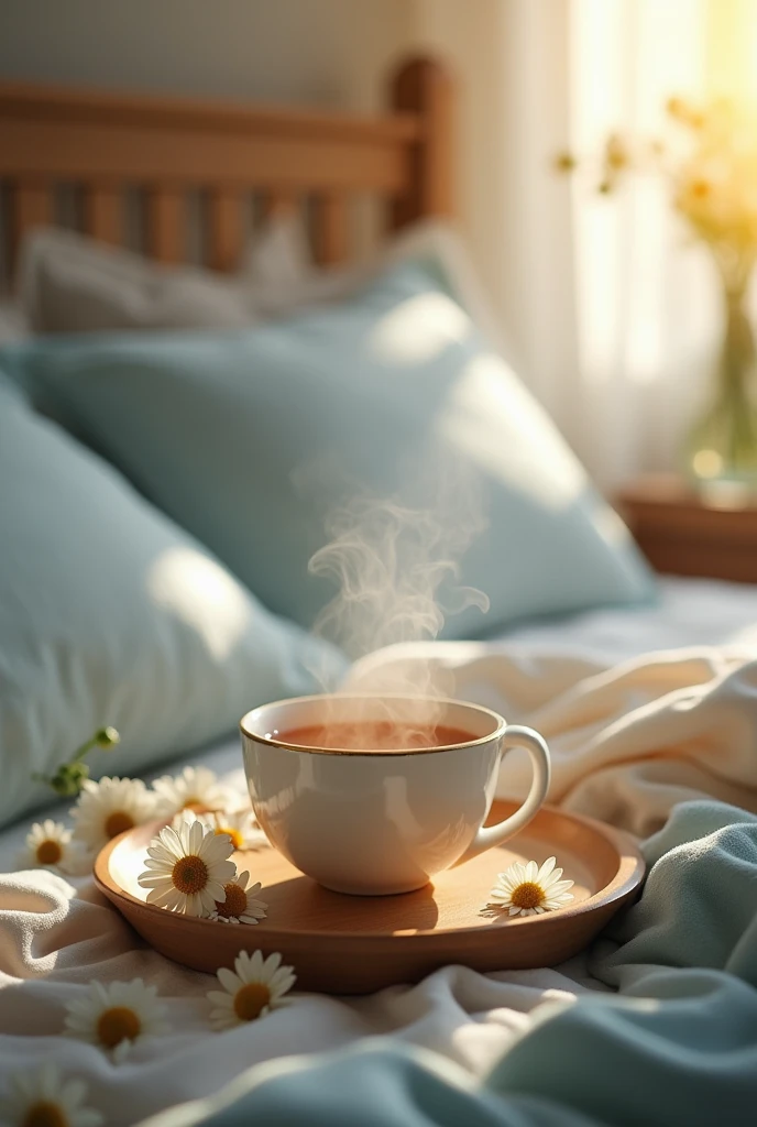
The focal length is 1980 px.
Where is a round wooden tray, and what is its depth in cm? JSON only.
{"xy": [392, 923], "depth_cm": 81.8}
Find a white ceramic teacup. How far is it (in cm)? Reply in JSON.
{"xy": [382, 791], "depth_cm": 81.9}
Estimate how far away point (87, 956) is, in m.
0.831
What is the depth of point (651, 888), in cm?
83.9
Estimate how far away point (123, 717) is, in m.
1.050
